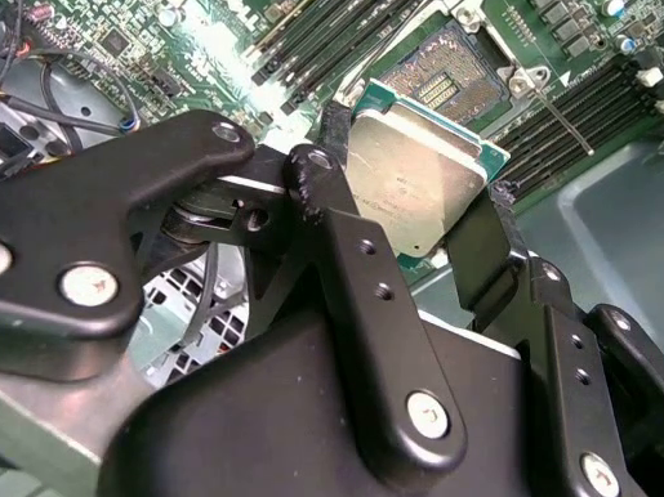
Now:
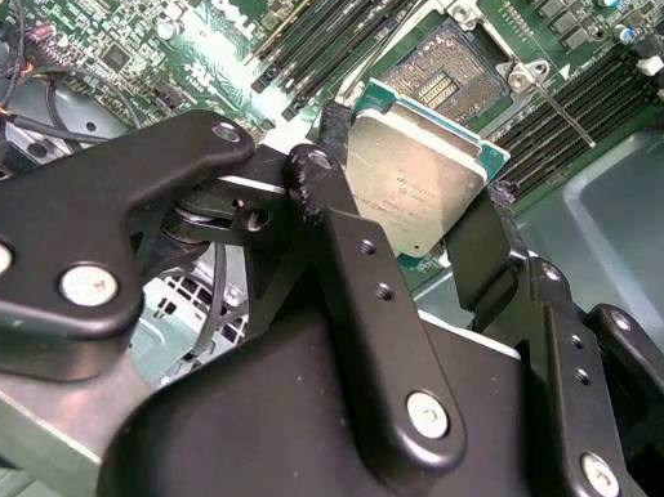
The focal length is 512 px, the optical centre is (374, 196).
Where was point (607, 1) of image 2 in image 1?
[611, 11]
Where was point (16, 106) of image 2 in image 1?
[10, 86]
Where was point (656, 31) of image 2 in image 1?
[657, 43]
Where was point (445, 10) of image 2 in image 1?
[449, 12]
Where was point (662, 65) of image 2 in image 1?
[660, 76]
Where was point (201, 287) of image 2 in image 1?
[191, 278]
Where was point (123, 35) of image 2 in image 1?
[123, 20]
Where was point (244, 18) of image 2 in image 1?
[247, 9]
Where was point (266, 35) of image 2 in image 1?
[268, 27]
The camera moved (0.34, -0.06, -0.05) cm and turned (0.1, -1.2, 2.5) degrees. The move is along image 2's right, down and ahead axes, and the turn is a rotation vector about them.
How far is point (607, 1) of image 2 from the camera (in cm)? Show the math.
In image 1: (611, 11)
Lens distortion: small
Corrected for the turn = (611, 11) rotated by (-0.1, 1.2, -2.5) degrees = (616, 0)
Disparity in x = 616 - 607 = 9 px, too small to triangulate
Depth ~ 24.2 cm
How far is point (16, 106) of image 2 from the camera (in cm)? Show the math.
In image 1: (10, 86)
Lens distortion: small
Corrected for the turn = (10, 86) rotated by (-0.1, 1.2, -2.5) degrees = (22, 104)
Disparity in x = 22 - 16 = 6 px, too small to triangulate
Depth ~ 27.7 cm
